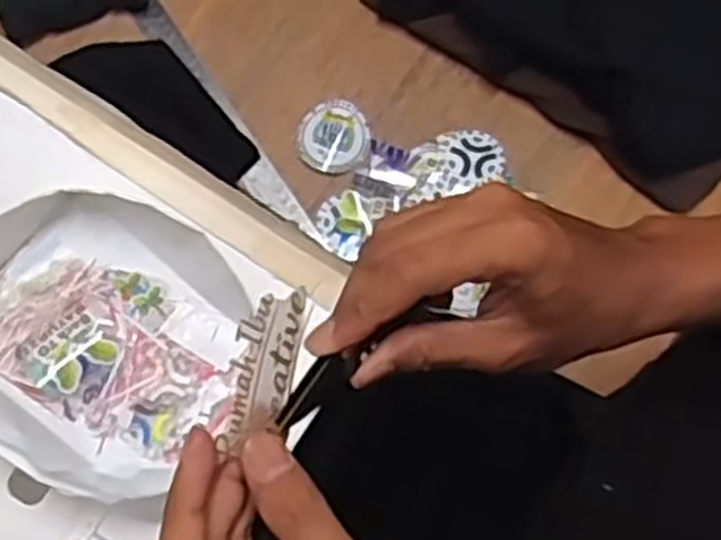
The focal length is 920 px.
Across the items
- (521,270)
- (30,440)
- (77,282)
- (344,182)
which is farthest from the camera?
(344,182)

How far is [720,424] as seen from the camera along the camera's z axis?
43.7 cm

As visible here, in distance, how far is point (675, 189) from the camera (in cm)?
76.7

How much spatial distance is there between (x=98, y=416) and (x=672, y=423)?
32.7cm

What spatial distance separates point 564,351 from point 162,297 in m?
0.28

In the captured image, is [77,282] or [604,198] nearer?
[77,282]

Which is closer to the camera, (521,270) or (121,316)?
(521,270)

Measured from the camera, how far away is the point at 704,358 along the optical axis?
47.6cm

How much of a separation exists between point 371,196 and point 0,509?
1.228 feet

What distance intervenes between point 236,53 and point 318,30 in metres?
0.07

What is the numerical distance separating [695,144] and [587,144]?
0.09 metres

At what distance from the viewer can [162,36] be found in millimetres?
781

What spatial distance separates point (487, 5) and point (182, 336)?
1.307 ft

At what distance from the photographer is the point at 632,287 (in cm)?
38.2

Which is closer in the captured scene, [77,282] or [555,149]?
[77,282]

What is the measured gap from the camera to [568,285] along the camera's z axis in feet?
1.19

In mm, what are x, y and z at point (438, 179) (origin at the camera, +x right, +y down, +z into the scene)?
(65, -76, 769)

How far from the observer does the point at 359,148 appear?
2.535 feet

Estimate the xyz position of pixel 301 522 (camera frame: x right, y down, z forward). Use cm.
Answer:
(-2.0, 8.6, 31.5)

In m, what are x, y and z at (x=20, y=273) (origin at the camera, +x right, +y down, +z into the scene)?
(-0.210, 0.002, 0.569)

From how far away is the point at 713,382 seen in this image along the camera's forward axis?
457 millimetres

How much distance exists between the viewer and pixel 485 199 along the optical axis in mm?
364

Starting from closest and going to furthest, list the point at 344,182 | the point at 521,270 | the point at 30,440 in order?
the point at 521,270 < the point at 30,440 < the point at 344,182
